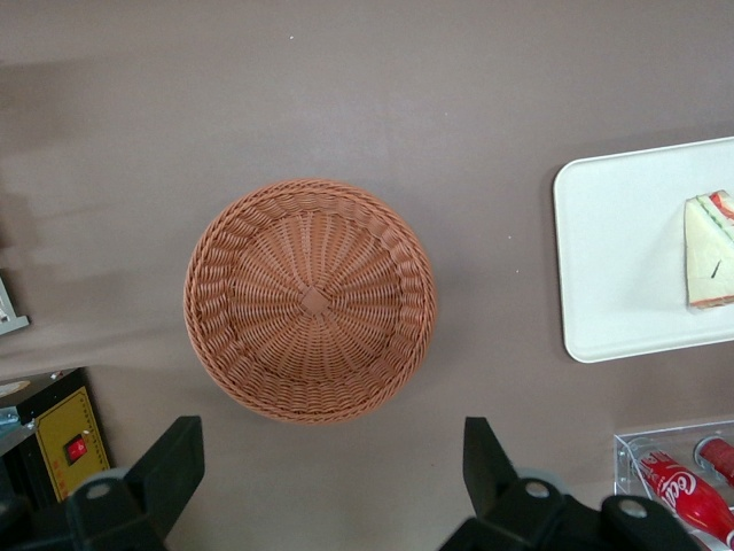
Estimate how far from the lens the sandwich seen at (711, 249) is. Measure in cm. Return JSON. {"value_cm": 54}
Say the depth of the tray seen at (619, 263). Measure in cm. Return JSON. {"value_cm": 58}
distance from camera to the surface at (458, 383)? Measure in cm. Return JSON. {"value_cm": 60}
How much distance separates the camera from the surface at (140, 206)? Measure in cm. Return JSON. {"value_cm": 55}
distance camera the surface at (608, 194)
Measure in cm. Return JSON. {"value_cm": 56}
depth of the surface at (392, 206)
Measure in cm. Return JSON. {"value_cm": 56}
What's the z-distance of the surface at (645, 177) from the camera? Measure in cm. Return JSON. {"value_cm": 56}
